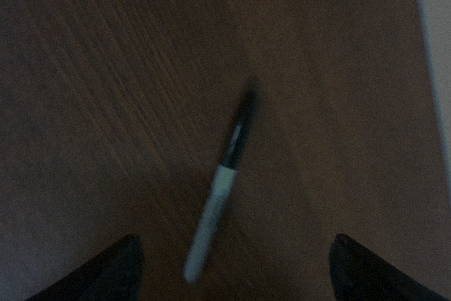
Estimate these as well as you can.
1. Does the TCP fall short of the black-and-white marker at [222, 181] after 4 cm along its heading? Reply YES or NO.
YES
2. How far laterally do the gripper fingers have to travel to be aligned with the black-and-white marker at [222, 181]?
1.2 cm to the left
